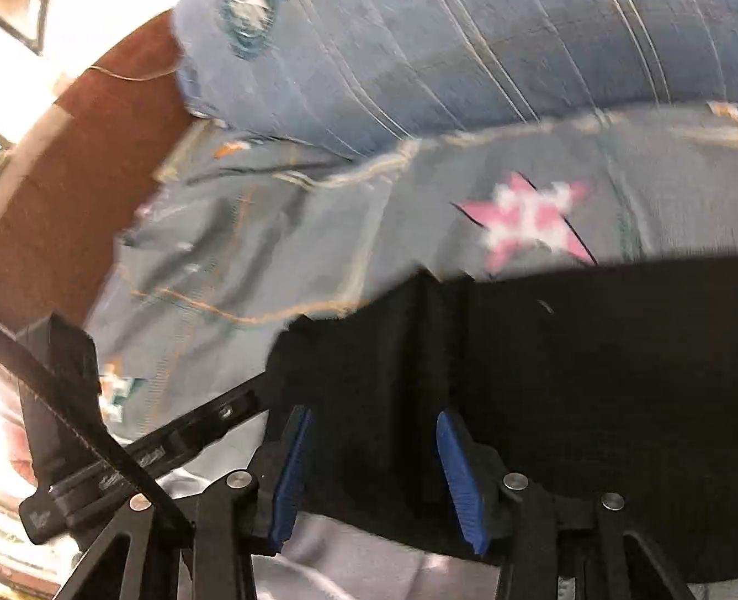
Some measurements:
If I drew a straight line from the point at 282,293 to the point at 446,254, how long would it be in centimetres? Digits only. 19.1
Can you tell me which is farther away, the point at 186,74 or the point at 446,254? point at 186,74
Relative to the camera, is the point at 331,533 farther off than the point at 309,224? no
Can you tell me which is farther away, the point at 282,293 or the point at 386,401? point at 282,293
